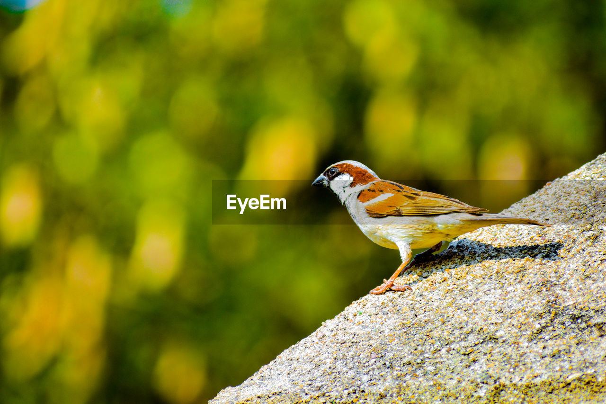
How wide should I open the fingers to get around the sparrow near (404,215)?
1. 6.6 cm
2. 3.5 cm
1.
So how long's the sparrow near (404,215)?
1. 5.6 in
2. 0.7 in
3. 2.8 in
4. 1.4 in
1.
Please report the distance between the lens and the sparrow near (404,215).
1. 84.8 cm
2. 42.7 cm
2.
